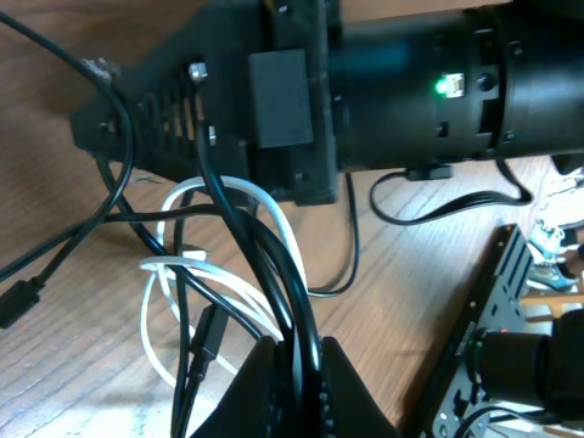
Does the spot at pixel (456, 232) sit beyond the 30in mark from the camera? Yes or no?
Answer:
no
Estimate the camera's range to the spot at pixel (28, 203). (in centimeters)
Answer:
20.9cm
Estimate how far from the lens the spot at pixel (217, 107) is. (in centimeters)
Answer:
12.5cm
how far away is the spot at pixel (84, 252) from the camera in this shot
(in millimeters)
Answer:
221mm
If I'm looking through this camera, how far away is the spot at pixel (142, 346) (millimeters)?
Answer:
231mm
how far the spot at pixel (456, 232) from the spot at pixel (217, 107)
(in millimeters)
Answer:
393mm
